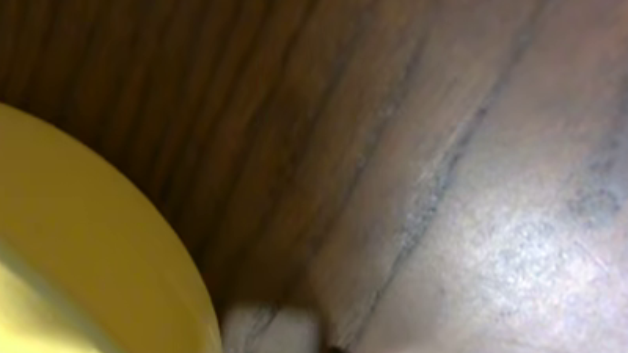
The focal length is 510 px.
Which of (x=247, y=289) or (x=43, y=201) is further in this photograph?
(x=247, y=289)

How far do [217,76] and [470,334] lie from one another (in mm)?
63

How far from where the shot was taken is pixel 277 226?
86mm

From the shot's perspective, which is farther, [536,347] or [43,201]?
[536,347]

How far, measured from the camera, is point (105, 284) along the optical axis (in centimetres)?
5.7

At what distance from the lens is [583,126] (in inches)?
3.18

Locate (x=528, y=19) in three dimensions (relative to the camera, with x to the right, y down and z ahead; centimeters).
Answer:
(2.9, -2.2, 7.6)

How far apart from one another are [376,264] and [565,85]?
39mm

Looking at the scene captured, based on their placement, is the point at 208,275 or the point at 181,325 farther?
the point at 208,275

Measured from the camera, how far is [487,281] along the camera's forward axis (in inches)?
3.54

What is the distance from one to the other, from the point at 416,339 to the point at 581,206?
35mm

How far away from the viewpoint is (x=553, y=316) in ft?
0.30

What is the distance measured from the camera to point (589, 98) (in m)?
0.08

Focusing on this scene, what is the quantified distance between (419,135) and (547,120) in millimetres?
18

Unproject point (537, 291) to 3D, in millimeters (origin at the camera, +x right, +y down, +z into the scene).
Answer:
(38, 20, 90)

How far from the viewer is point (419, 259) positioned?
0.09 meters

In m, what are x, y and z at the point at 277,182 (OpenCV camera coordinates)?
(-0.006, 0.001, 0.084)

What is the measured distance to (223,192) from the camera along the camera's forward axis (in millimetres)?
84

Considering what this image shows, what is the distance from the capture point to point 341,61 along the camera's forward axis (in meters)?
0.08

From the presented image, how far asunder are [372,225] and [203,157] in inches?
1.19
